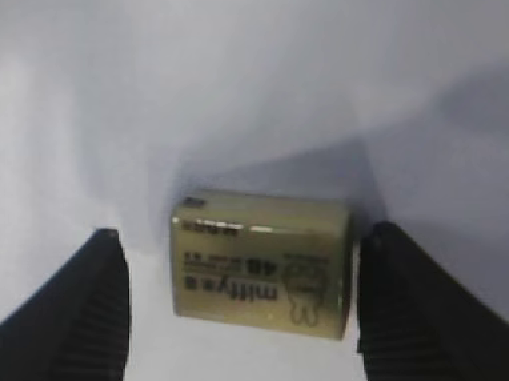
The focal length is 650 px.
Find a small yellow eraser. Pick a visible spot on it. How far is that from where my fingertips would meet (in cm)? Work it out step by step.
Where the fingertips would meet: pixel (241, 245), depth ≈ 12.1 cm
Small yellow eraser: pixel (261, 268), depth ≈ 11.0 cm
Forward = object depth - fingertip depth = 11.0 - 12.1 = -1.1 cm
Right of the fingertips ≈ 0.4 cm
Down from the fingertips ≈ 0.1 cm
Straight-line distance = √(forward² + right² + down²) = √((-1.1)² + 0.4² + 0.1²) = 1.2 cm
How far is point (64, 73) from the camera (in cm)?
12.7
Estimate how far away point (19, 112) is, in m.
0.133
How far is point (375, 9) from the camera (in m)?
0.110
